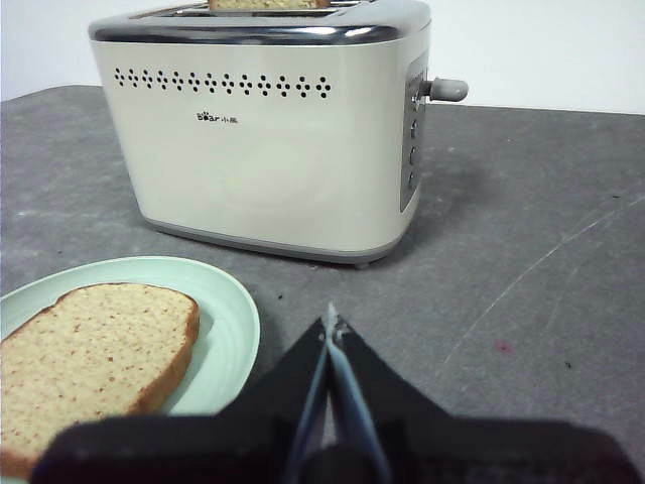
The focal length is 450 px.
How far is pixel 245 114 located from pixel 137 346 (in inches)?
6.44

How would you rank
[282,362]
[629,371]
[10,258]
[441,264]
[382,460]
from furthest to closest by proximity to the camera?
[10,258], [441,264], [629,371], [282,362], [382,460]

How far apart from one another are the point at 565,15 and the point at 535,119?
0.460ft

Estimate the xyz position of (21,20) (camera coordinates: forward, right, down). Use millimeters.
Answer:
(918, -628, -448)

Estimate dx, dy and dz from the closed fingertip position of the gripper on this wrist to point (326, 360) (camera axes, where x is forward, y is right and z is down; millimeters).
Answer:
(-22, -1, 4)

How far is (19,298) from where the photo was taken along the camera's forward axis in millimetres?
315

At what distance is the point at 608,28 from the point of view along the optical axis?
61.3cm

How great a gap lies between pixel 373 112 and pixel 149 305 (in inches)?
7.73

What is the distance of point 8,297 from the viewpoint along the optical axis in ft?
1.02

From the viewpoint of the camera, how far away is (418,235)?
0.41m

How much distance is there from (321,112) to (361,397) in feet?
0.77

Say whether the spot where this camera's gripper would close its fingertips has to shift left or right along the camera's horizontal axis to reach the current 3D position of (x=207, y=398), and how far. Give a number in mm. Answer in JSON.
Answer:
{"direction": "left", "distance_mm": 70}

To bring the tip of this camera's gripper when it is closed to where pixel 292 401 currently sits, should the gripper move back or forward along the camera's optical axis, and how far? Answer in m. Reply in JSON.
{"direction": "back", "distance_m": 0.050}

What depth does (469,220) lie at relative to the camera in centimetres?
42.6

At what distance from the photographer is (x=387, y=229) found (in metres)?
0.35

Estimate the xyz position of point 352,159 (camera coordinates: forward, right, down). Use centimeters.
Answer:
(30.7, 1.4, -5.5)

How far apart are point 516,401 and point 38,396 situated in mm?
258

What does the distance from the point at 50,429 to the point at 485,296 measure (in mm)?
277

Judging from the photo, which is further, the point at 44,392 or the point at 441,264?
the point at 441,264

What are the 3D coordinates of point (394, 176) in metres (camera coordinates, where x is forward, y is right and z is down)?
(0.326, 0.046, -0.046)

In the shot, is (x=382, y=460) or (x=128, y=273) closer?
(x=382, y=460)

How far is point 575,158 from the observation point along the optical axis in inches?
21.00

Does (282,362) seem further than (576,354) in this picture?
No

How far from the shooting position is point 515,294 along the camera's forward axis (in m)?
0.33

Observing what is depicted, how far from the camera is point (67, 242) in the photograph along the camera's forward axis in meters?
0.42

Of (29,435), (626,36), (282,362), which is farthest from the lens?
(626,36)

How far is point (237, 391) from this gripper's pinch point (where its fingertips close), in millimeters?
132
